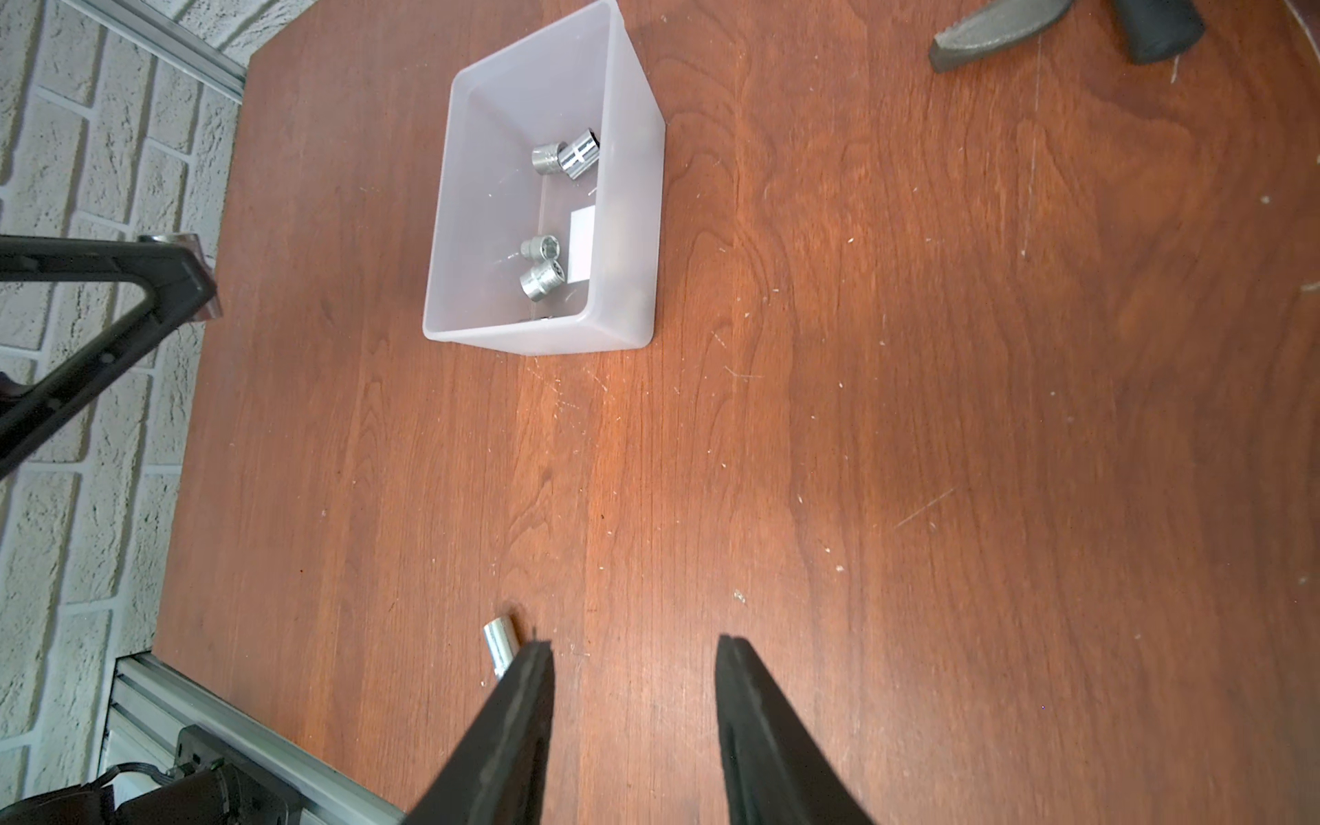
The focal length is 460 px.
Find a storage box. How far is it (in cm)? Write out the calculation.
Position in the image: (561, 84)
Edges: (442, 169), (661, 183)
Span in the image = √((661 - 442)² + (183 - 169)²) = 219 px
Actual span ≈ 12.3 cm
Distance from the camera = focal length × actual span / span in the image = 460 × 12.3 / 219 = 25.8 cm
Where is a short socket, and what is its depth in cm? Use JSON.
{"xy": [543, 279], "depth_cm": 28.8}
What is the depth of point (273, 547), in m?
0.433
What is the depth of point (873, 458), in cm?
19.9
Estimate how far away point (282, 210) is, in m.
0.530
